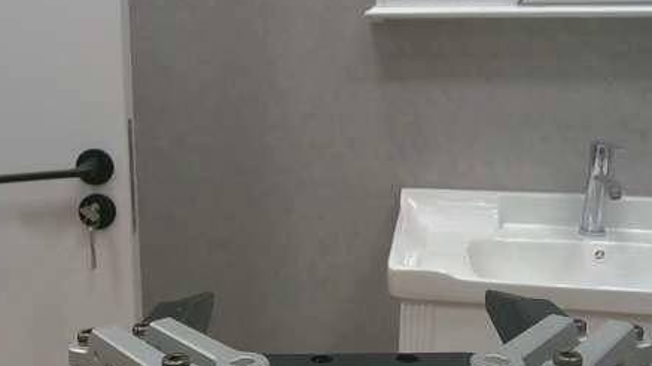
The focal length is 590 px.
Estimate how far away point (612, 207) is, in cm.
111.9
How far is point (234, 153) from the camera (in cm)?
125.3
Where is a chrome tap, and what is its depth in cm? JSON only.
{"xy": [602, 186], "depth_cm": 109.5}
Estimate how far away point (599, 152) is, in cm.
110.2
